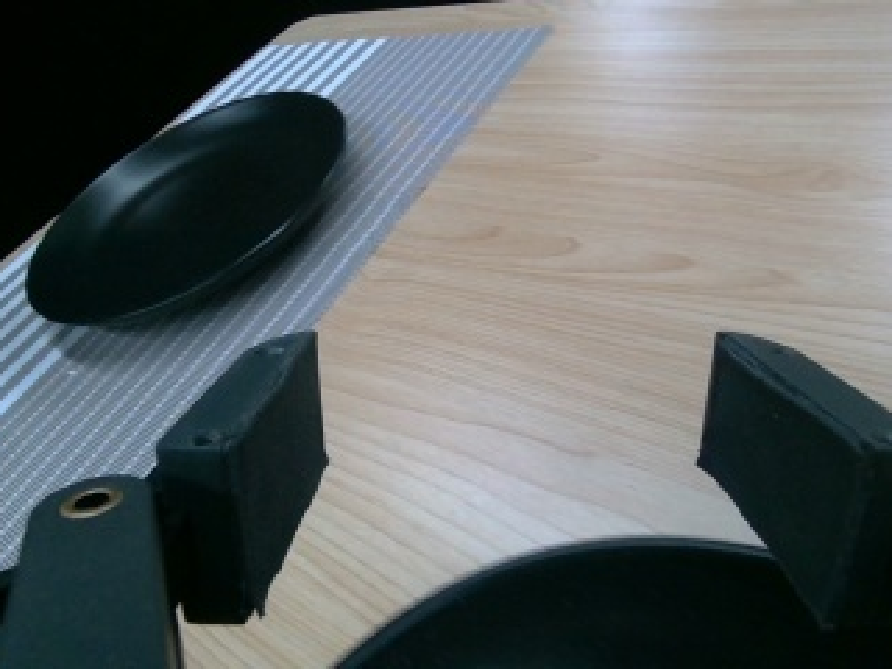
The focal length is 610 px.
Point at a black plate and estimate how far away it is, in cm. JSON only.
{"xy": [188, 202], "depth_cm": 39.9}
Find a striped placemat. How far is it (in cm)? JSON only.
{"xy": [54, 405], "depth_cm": 31.1}
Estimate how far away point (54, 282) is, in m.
0.353
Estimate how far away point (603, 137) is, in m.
0.318
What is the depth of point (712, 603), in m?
0.143
